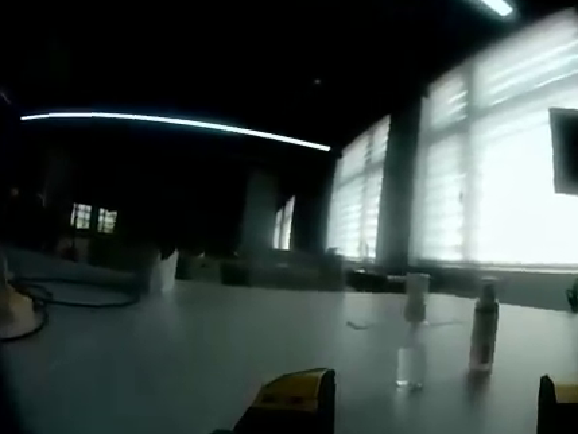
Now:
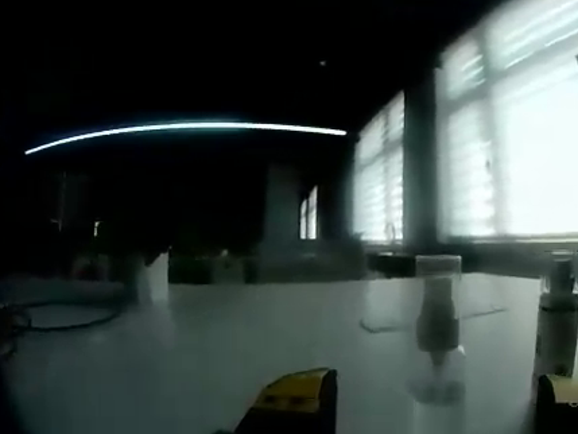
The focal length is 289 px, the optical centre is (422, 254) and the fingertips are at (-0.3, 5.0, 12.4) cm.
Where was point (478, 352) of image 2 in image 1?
[442, 354]
